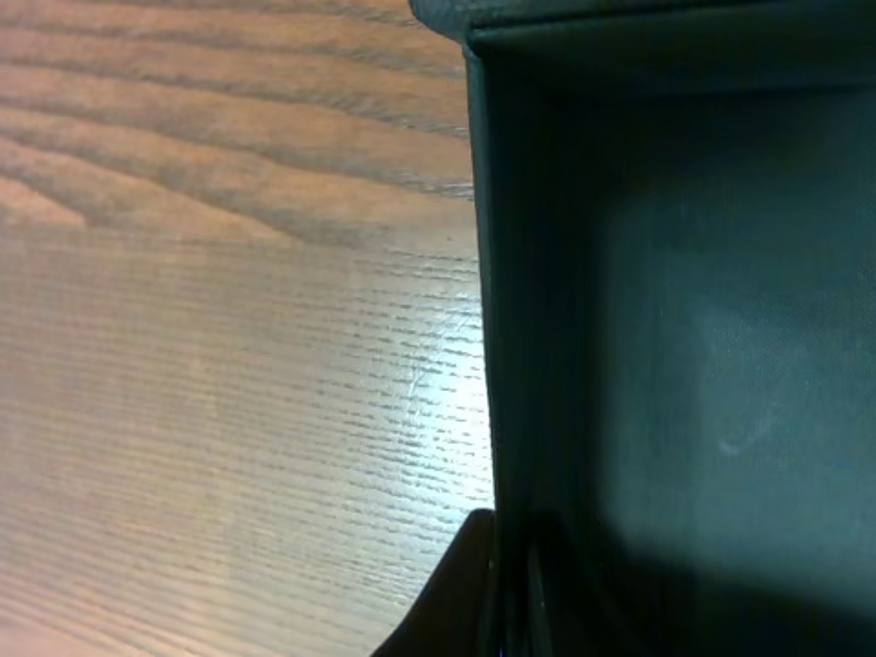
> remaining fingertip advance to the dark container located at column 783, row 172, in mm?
The dark container located at column 783, row 172: 50 mm.
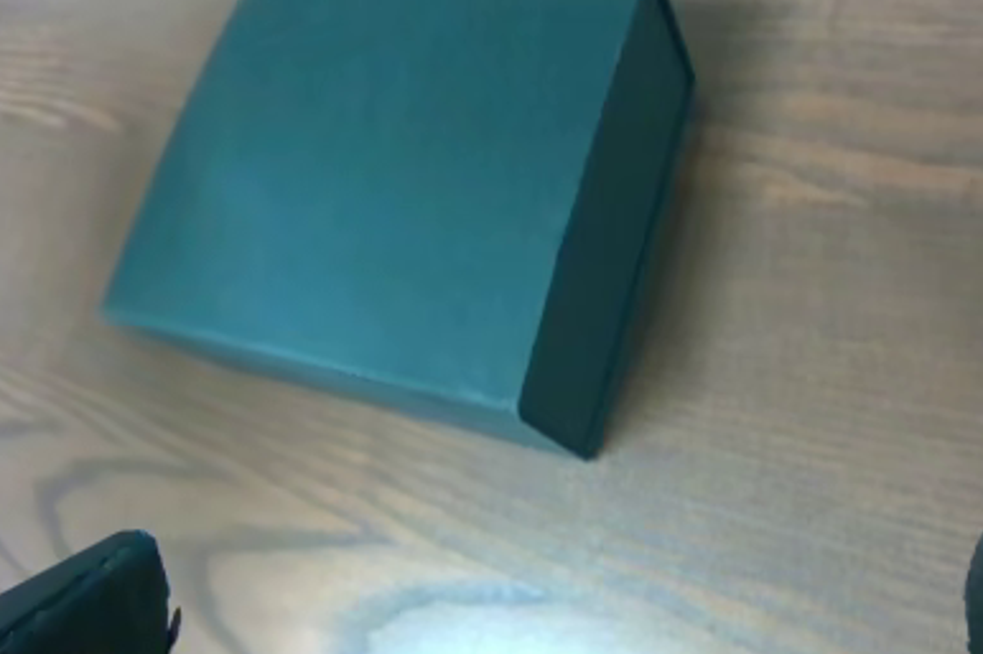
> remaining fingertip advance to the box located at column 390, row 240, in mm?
The box located at column 390, row 240: 210 mm.
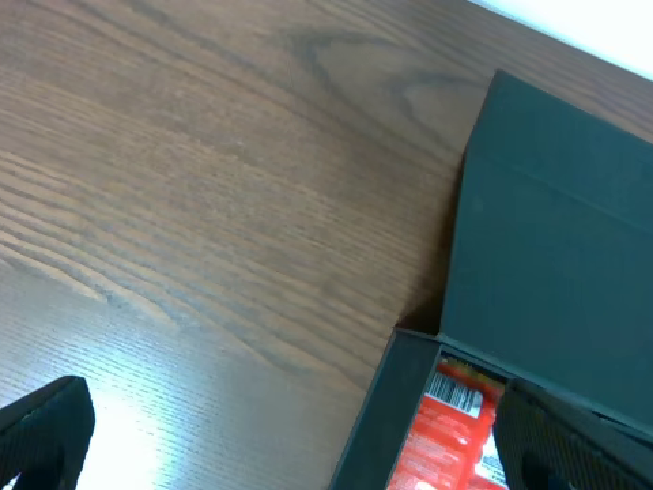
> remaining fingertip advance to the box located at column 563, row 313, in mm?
The box located at column 563, row 313: 193 mm.
